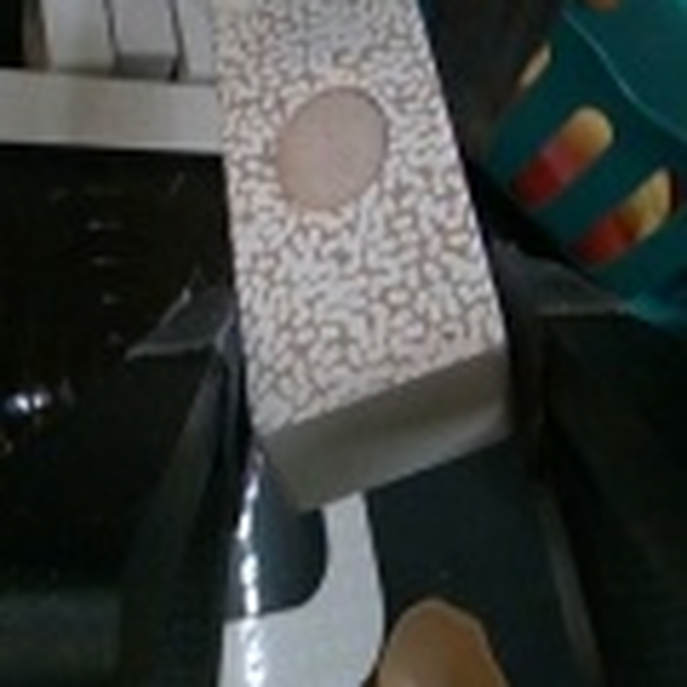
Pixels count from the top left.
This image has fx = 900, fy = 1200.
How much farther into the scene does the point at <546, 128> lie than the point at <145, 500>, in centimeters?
25.1
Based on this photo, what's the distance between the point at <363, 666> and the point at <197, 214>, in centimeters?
10.8
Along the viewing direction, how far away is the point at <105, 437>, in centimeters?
9.4
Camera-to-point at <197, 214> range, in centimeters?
27.1
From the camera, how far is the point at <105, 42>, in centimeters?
27.6
